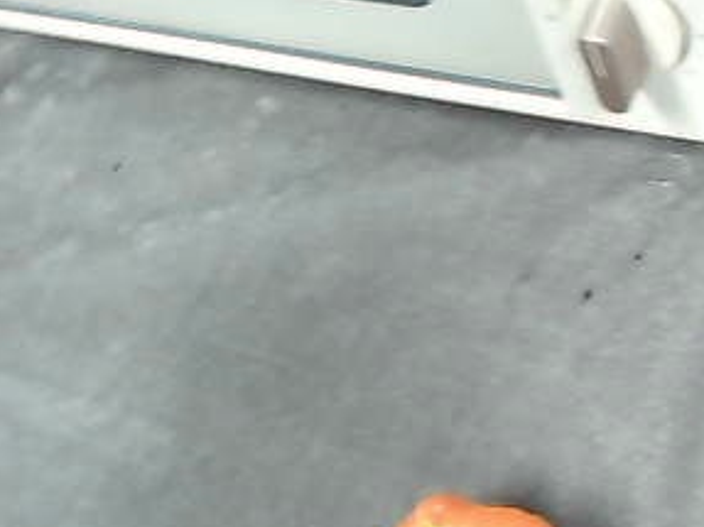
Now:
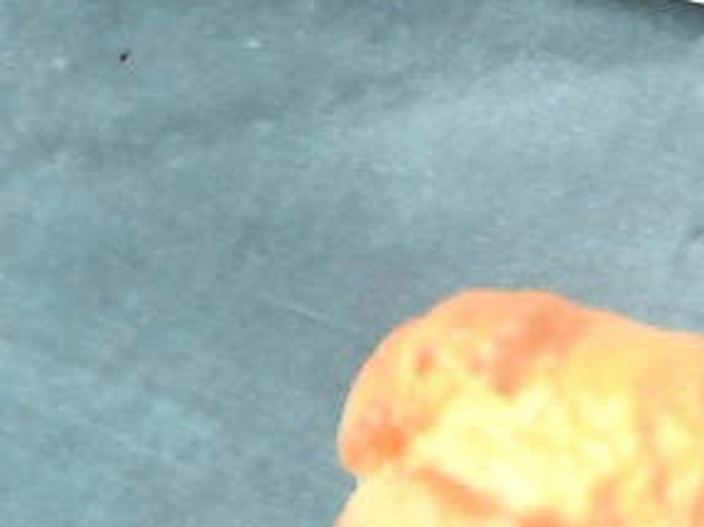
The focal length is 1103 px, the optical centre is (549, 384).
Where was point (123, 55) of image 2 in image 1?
[115, 166]
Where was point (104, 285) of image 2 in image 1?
[96, 336]
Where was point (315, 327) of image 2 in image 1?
[247, 359]
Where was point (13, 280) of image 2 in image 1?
[31, 336]
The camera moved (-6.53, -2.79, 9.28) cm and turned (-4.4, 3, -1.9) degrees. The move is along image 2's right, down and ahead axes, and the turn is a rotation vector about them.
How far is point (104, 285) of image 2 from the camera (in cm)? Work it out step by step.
In image 1: (96, 336)
Lens distortion: small
Corrected for the turn = (96, 336) rotated by (4.4, -3, 1.9) degrees = (27, 232)
Disparity in x = 27 − 104 = -77 px
Pixels from centre = 27 − 549 = -522 px
Depth = (focal length × move right − pixels from centre × move ahead) ÷ disparity = (1103 × (-6.53) − (-522) × 9.28) ÷ (-77) = (-7202.59 − (-4844.16)) ÷ (-77) = -2358.43 ÷ (-77) = 30.6 cm
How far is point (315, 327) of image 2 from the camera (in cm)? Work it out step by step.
In image 1: (247, 359)
Lens distortion: small
Corrected for the turn = (247, 359) rotated by (4.4, -3, 1.9) degrees = (185, 262)
Disparity in x = 185 − 315 = -130 px
Pixels from centre = 185 − 549 = -364 px
Depth = (focal length × move right − pixels from centre × move ahead) ÷ disparity = (1103 × (-6.53) − (-364) × 9.28) ÷ (-130) = (-7202.59 − (-3377.92)) ÷ (-130) = -3824.67 ÷ (-130) = 29.4 cm
